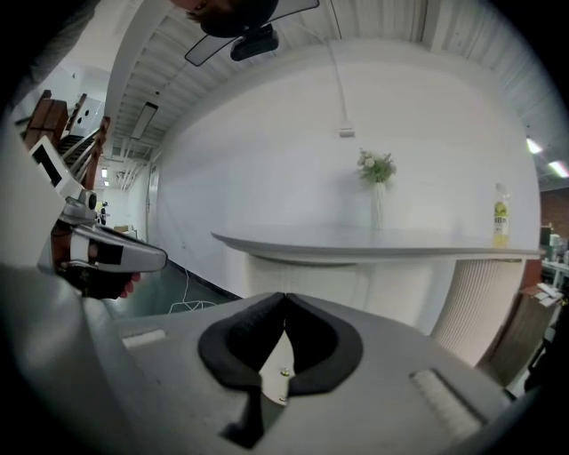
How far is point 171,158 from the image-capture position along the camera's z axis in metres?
1.632

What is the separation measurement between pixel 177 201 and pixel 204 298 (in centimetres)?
127.5

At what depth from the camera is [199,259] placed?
1.285 meters

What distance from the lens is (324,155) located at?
0.717m

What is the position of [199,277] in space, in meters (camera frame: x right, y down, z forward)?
(-0.963, 0.552, 1.315)

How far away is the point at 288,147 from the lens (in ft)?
2.655

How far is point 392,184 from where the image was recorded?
0.574 m

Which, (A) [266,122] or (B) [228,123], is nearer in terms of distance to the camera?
(A) [266,122]

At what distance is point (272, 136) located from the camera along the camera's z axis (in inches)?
33.62

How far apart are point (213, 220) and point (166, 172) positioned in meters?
1.646

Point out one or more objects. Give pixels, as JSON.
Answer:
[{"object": "yellow bottle", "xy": [500, 214]}]

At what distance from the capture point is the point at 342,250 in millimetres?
153

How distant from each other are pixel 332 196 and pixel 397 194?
35.8 cm

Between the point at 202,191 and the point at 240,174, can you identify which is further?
the point at 202,191

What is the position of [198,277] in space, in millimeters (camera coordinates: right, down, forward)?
(-981, 557, 1322)

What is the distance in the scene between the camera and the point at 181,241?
144.5cm

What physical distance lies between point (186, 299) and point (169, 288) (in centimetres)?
35.8
